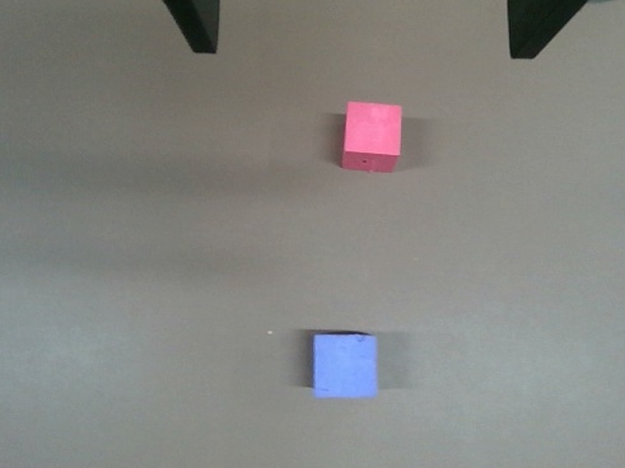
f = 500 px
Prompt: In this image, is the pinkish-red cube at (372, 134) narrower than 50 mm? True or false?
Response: false

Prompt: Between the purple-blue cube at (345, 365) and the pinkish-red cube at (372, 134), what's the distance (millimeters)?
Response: 244 mm

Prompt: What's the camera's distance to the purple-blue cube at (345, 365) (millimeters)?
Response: 484 mm

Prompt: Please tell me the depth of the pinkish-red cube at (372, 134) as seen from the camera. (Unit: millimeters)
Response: 538 mm

